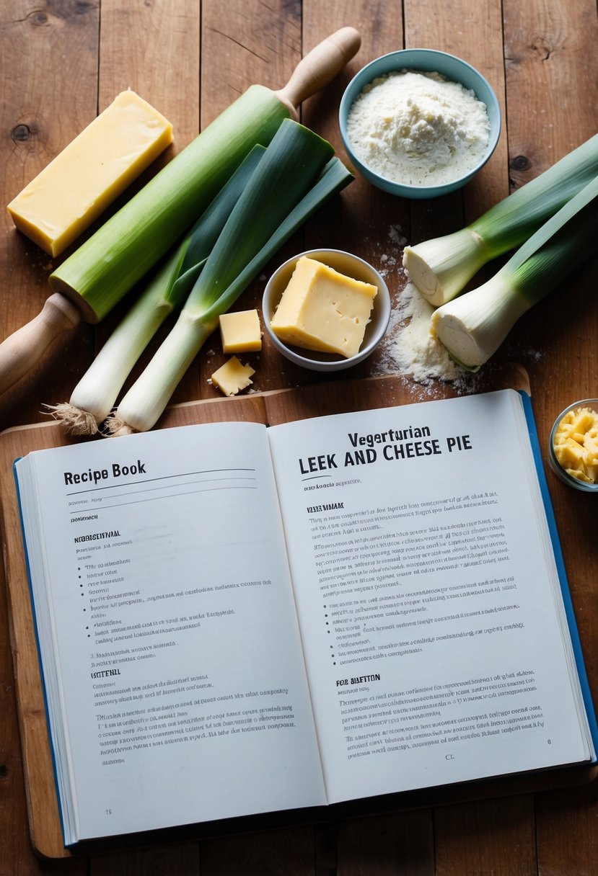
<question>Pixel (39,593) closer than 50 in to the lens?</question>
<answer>yes</answer>
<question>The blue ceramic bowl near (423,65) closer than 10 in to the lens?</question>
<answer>no</answer>
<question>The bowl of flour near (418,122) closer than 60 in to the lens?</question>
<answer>yes</answer>
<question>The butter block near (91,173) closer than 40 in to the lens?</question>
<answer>yes</answer>
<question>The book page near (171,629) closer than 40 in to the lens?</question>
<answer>yes</answer>
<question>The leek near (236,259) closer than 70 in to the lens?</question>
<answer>yes</answer>
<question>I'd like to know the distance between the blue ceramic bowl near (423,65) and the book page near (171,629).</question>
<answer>16.6 in</answer>
